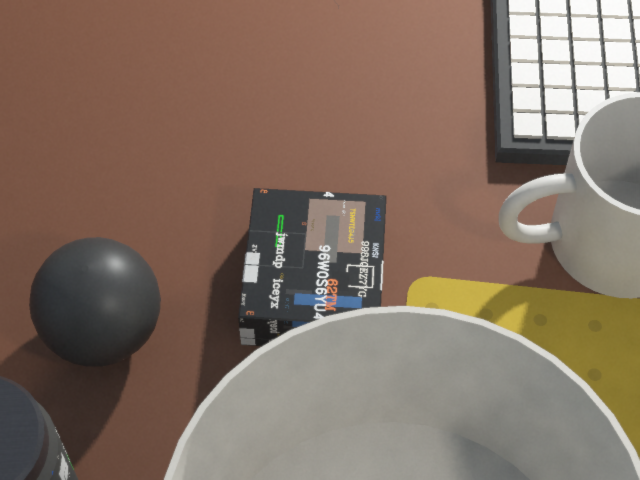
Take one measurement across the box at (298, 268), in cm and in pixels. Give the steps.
Actual size ≈ 7.3 cm
Opposite edges: (244, 266), (382, 273)
Apparent size = √((382 - 244)² + (273 - 266)²) = 138 px
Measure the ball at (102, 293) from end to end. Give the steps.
Actual size ≈ 6.4 cm
Opposite edges: (49, 347), (140, 256)
Apparent size = √((140 - 49)² + (347 - 256)²) = 129 px
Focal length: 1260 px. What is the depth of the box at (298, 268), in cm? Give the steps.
Distance = focal length × actual size / apparent size = 1260 × 7.3 / 138 = 66.7 cm
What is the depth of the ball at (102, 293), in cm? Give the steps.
Distance = focal length × actual size / apparent size = 1260 × 6.4 / 129 = 62.5 cm
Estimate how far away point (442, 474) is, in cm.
62.8
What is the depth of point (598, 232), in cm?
64.7
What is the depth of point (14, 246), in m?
0.71
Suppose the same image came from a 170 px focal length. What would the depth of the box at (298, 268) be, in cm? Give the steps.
Distance = focal length × actual size / apparent size = 170 × 7.3 / 138 = 9.0 cm
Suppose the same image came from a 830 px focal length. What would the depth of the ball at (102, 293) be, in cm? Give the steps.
Distance = focal length × actual size / apparent size = 830 × 6.4 / 129 = 41.2 cm
